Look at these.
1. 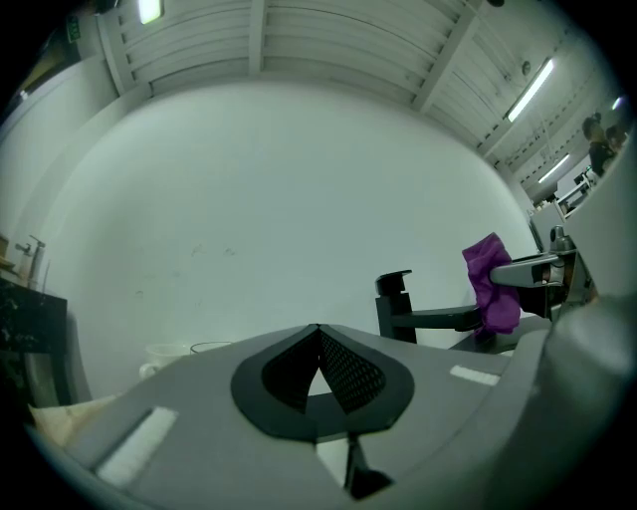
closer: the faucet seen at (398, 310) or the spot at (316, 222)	the faucet seen at (398, 310)
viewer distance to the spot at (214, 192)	29.1cm
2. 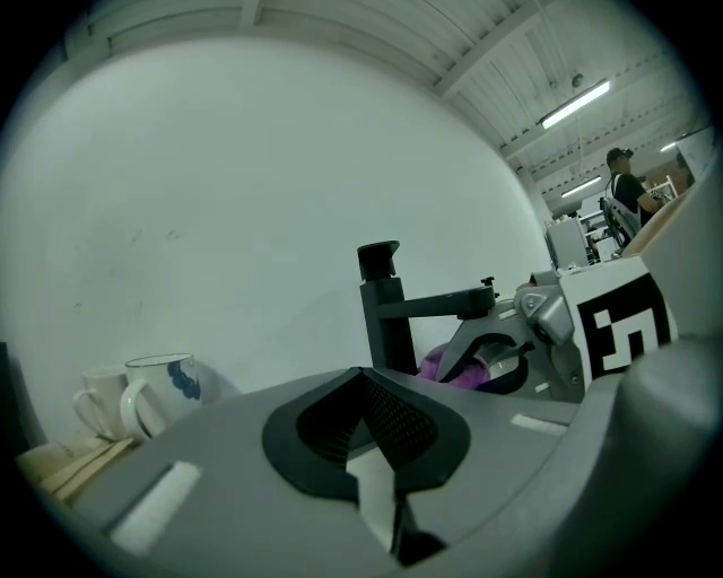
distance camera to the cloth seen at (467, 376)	14.5cm
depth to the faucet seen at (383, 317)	18.3cm
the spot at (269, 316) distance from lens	19.7cm
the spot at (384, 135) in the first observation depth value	54.7cm
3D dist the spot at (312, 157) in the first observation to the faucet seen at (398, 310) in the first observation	42.9cm
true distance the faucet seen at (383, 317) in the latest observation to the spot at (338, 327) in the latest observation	8.0cm
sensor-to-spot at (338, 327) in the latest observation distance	23.3cm
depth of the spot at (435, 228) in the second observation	37.0cm
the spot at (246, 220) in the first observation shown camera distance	28.1cm
